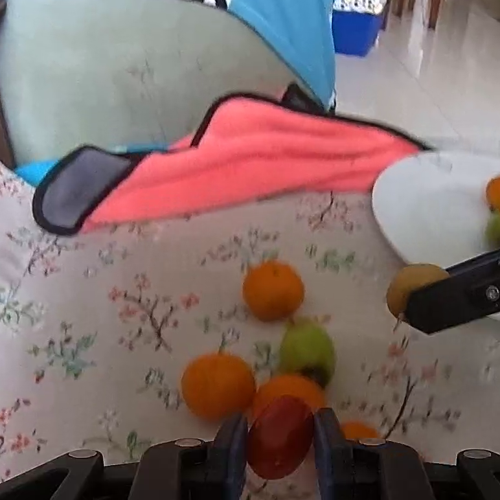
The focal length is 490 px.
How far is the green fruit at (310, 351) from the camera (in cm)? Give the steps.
Physical size: about 2.6 cm
Endpoints: (280, 343), (335, 359)
Apparent size = sqrt((335 - 280)^2 + (359 - 343)^2) = 57 px
Distance = focal length * physical size / apparent size = 490 * 2.6 / 57 = 22.4 cm
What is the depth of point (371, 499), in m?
0.095
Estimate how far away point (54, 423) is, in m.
0.208
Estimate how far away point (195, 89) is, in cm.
39.9
